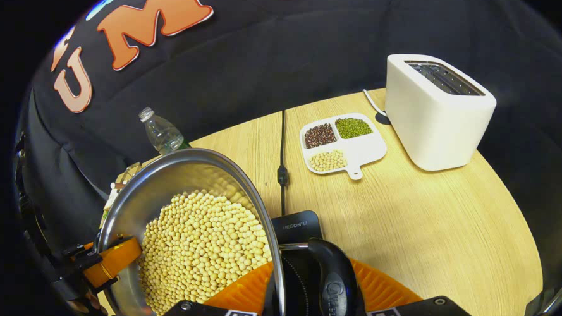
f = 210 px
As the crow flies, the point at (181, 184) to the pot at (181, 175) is 18 millimeters.
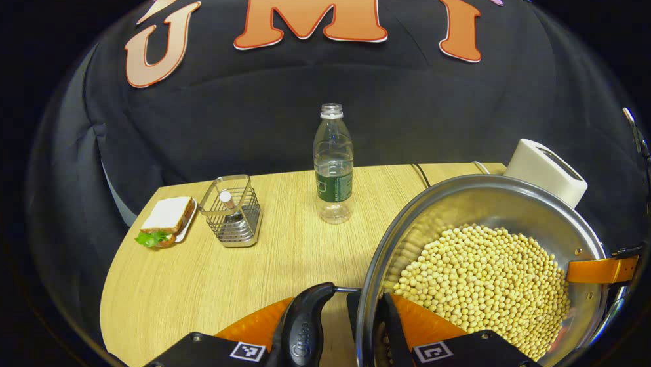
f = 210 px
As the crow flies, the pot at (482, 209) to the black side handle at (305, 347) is 221 millimeters.
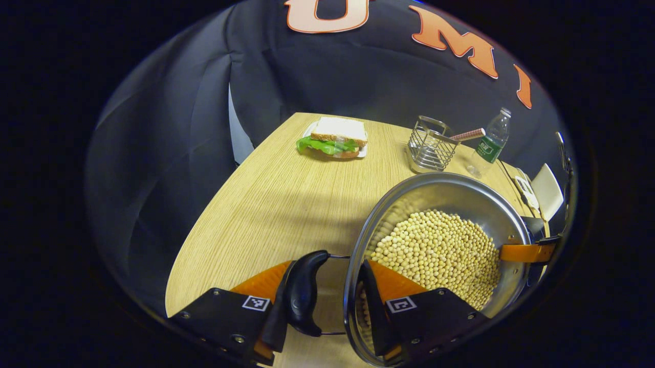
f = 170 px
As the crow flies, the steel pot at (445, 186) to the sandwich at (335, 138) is 213 millimeters.
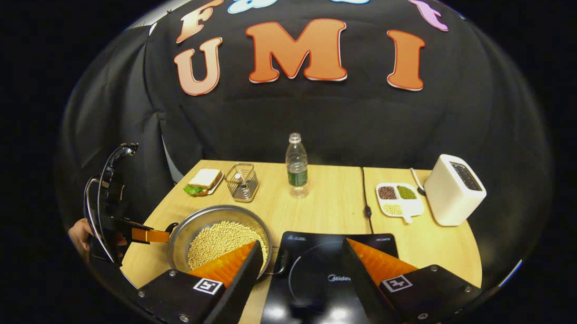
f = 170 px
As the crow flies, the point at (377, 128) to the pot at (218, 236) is 615 millimeters.
